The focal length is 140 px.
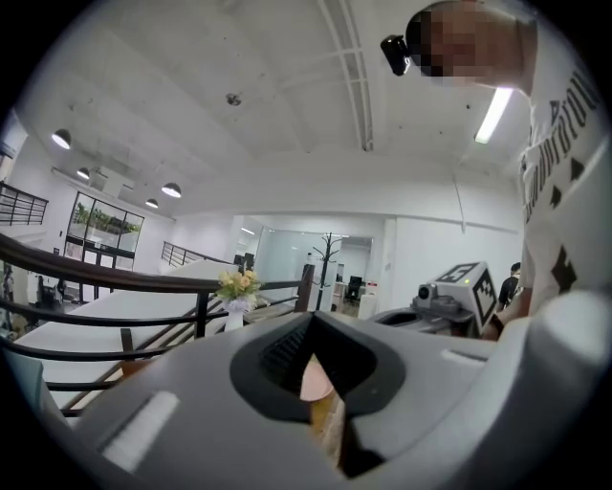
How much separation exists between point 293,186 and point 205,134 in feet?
8.040

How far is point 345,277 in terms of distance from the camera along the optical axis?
19.454 feet

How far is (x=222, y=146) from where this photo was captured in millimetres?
2774

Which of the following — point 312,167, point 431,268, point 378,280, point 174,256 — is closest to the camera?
point 431,268

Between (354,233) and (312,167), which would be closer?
(312,167)

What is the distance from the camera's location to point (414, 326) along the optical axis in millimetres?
116

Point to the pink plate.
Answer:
[313,378]

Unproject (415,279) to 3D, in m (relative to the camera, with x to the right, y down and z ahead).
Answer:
(1.382, 0.479, 1.581)

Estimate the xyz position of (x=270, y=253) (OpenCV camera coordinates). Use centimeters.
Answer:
(-129.6, 34.1, 473.5)

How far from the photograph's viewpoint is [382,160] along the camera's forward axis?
6.988 ft

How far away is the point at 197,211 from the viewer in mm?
3782

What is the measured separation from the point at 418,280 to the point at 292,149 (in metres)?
3.377

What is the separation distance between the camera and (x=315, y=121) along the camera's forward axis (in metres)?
2.055

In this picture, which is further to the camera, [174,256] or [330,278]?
[174,256]

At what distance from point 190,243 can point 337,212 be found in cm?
477.5

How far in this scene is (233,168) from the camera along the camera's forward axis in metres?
3.579

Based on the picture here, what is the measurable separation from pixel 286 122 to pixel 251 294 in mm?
2735

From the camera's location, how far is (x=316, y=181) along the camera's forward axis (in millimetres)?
2471
